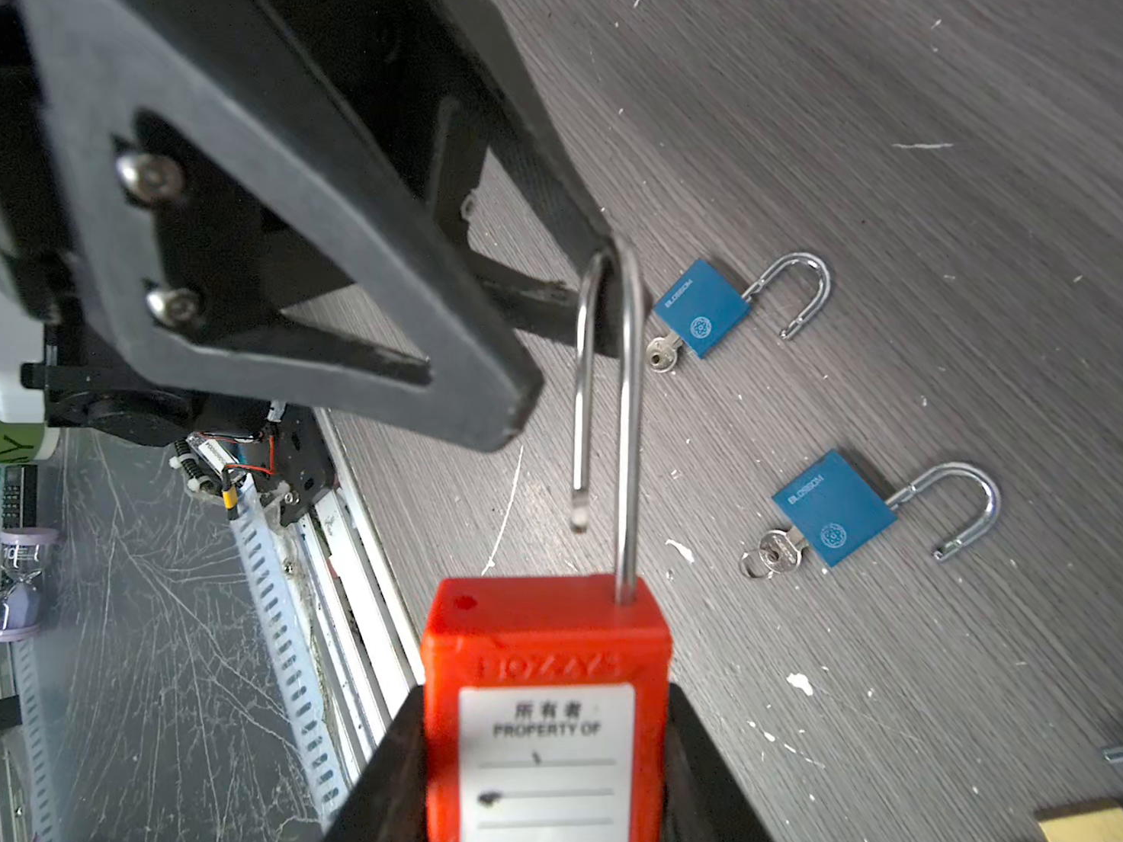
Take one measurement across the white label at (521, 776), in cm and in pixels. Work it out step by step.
True size: about 2.7 cm
Opposite edges: (459, 777), (632, 775)
Apparent size = sqrt((632 - 459)^2 + (777 - 775)^2) = 173 px
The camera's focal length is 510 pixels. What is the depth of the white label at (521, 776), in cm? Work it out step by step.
Distance = focal length * true size / apparent size = 510 * 2.7 / 173 = 8.0 cm
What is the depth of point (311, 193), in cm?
6.7
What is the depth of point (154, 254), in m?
0.080
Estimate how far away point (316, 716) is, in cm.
36.0
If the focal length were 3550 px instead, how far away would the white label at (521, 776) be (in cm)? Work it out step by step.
Distance = focal length * true size / apparent size = 3550 * 2.7 / 173 = 55.4 cm
